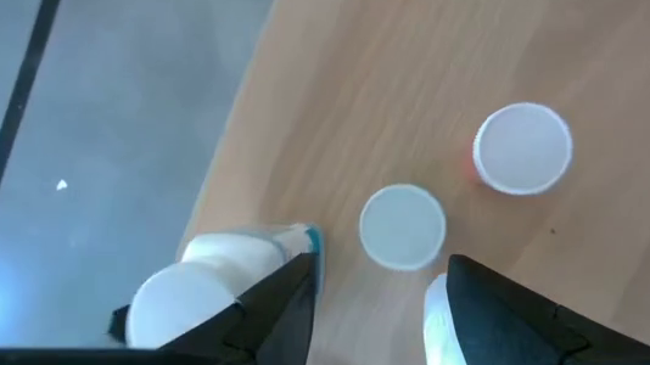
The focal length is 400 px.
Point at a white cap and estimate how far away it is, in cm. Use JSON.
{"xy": [403, 215], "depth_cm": 12.0}
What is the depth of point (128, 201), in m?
1.338
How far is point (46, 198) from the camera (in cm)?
140.7
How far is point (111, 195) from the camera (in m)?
1.351
